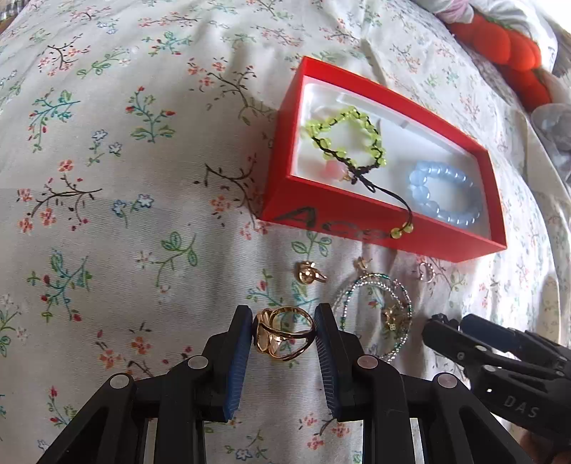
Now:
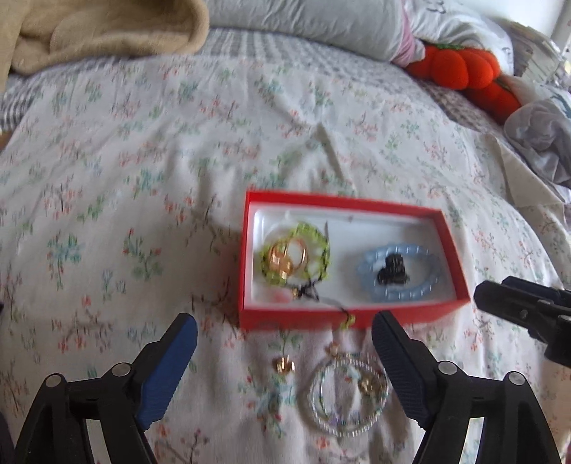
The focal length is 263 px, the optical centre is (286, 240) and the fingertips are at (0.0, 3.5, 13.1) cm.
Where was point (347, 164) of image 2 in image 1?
[392, 81]
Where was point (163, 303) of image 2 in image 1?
[167, 172]
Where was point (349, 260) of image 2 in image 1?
[401, 164]
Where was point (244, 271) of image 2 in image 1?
[294, 137]
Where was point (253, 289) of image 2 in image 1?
[296, 162]
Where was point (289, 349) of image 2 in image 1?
[315, 253]
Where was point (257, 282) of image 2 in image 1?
[301, 156]
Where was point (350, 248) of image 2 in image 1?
[402, 153]
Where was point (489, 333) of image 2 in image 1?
[497, 295]
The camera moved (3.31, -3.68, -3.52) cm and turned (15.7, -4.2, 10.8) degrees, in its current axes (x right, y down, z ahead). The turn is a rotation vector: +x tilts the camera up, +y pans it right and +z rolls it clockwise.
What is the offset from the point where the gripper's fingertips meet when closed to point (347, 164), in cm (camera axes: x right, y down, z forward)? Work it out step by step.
In image 1: (392, 81)
Lens distortion: too large to triangulate
Depth ≈ 31.0 cm
Right of the camera ≈ 7.6 cm
Down from the camera ≈ -9.4 cm
From the fingertips = (right, down, depth) − fingertips = (7.6, -9.4, 31.0) − (0.0, 3.5, 13.1) = (7.6, -12.9, 17.9) cm
Between the fingers? no
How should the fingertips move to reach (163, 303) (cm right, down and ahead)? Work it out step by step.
In image 1: (167, 172)
Lens distortion: too large to triangulate
Depth ≈ 18.2 cm
Right of the camera ≈ -9.4 cm
Down from the camera ≈ 4.9 cm
From the fingertips = (right, down, depth) − fingertips = (-9.4, 4.9, 18.2) − (0.0, 3.5, 13.1) = (-9.4, 1.4, 5.1) cm
Between the fingers? no
